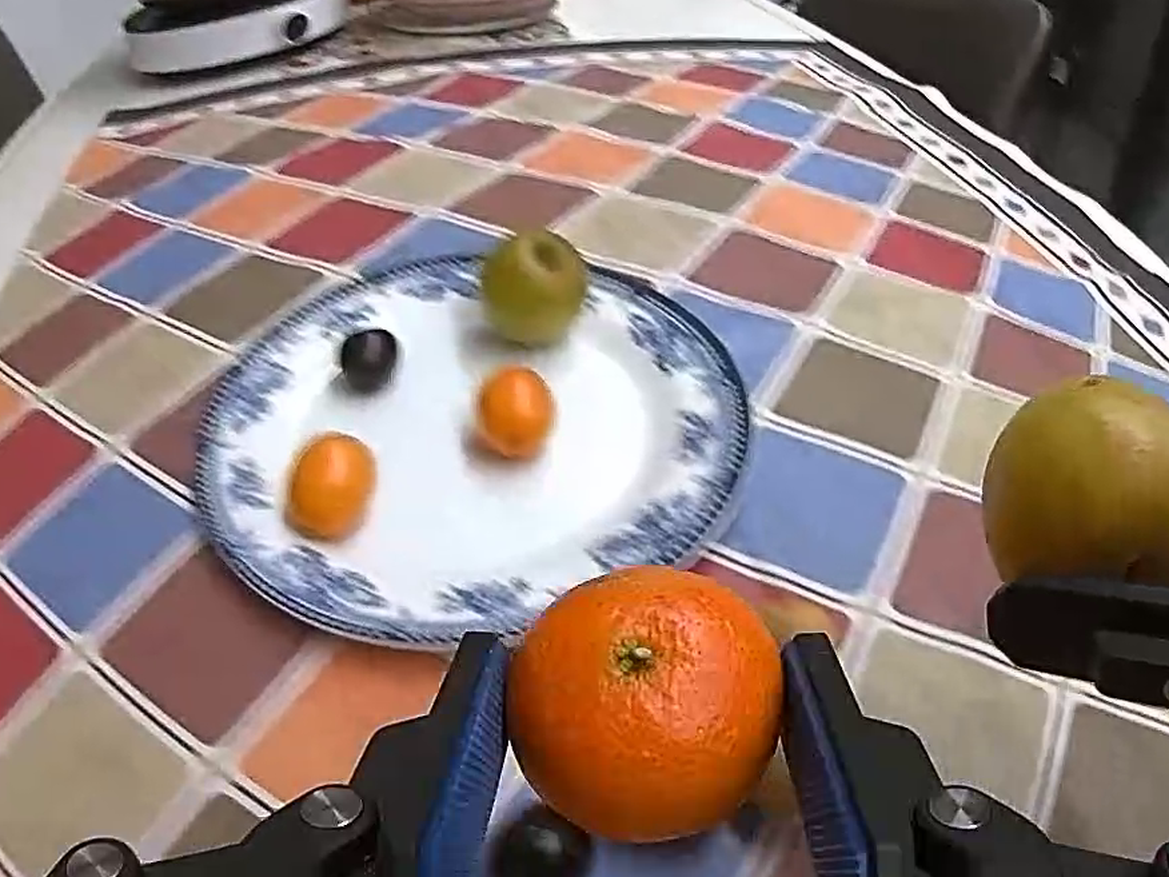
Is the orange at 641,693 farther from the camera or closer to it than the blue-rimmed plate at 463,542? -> Closer
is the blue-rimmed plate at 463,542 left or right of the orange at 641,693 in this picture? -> Left
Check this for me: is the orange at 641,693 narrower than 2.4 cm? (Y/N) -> N
